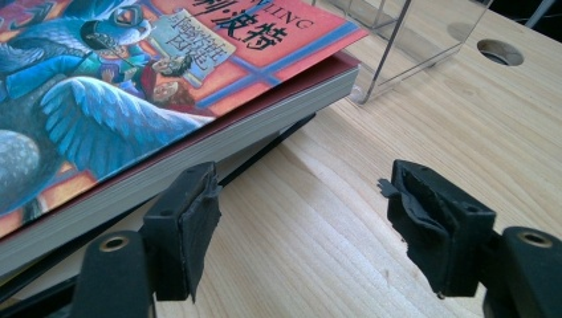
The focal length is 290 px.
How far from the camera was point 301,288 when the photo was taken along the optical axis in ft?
0.527

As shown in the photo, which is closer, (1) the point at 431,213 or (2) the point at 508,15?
(1) the point at 431,213

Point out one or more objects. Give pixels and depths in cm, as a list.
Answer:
- flat book [133,85]: 13.6 cm

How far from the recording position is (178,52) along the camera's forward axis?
0.152 meters

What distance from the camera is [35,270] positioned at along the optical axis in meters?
0.122

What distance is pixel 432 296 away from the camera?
0.536ft

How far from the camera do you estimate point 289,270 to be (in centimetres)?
16.5

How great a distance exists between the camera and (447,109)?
0.839ft

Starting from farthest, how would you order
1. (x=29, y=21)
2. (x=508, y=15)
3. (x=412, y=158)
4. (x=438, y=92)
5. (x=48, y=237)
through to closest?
(x=508, y=15), (x=438, y=92), (x=412, y=158), (x=29, y=21), (x=48, y=237)

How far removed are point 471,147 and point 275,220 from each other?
0.563 ft

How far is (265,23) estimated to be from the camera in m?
0.162

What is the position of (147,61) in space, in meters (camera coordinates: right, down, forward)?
(-0.069, -0.050, 0.148)

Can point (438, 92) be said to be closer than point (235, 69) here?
No

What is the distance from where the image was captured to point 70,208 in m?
0.100

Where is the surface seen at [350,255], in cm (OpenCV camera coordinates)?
(4.2, 5.8, 17.3)

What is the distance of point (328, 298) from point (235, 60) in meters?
0.136

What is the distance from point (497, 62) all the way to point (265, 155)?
0.939 ft

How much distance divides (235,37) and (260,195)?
0.097m
